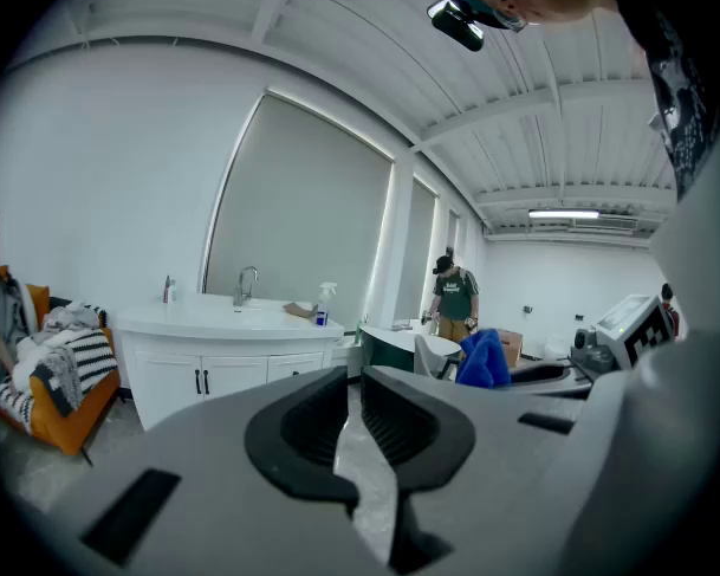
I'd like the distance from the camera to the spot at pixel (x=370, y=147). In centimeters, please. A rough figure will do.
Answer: 158
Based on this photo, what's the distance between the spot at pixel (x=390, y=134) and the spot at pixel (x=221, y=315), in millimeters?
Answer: 2315
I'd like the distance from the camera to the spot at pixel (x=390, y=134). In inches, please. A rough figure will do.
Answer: 64
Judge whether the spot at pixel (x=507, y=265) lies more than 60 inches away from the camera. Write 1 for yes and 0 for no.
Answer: 1
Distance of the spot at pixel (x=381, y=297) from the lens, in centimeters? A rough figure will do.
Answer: 186
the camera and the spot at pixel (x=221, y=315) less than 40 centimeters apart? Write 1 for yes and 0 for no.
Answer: 0
